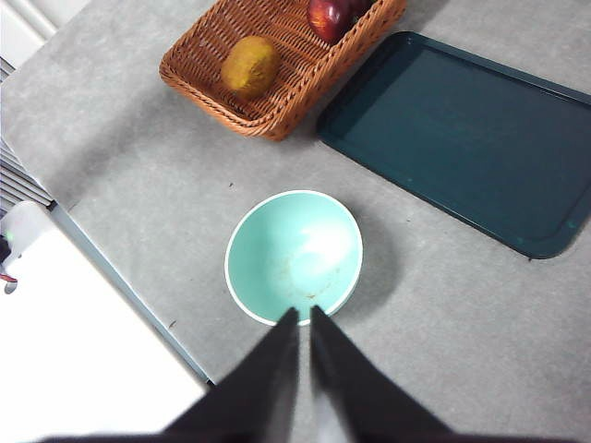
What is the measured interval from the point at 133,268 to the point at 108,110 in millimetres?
250

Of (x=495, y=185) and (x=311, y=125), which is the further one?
(x=311, y=125)

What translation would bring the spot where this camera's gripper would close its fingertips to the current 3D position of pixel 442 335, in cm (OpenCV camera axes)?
(11.2, 6.4, 21.5)

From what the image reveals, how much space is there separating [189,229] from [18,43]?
1230mm

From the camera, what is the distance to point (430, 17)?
1.568 feet

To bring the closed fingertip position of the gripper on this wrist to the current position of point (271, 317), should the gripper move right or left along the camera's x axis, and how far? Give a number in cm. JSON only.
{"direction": "left", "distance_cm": 2.7}

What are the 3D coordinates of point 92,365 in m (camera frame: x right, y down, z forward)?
(-0.209, 0.144, 0.416)

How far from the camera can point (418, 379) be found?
1.081 ft

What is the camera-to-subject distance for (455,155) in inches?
15.58

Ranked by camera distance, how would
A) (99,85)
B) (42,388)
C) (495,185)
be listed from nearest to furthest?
1. (495,185)
2. (42,388)
3. (99,85)

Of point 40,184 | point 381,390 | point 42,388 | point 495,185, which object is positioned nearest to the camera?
point 381,390

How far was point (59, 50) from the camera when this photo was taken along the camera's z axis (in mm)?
669

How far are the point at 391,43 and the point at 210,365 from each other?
392 millimetres

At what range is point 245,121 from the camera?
0.408 m

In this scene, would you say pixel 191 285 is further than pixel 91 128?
No

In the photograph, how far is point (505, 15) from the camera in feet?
1.474

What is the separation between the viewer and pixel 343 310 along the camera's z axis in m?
0.370

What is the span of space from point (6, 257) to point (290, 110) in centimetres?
39.3

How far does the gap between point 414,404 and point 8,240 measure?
0.589m

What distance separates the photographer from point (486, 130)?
397 mm

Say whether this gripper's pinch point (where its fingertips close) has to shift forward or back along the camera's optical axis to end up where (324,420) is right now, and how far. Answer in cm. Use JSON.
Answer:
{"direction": "back", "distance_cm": 2.5}

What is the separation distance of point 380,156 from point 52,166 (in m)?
0.435

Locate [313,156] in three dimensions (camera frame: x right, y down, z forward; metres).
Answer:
(0.011, -0.069, 0.447)

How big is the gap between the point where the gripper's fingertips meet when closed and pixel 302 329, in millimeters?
260

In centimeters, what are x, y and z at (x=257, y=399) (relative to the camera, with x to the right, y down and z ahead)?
(-0.8, 3.2, 7.5)

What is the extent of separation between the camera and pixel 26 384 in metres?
0.427

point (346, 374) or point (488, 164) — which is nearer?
point (346, 374)
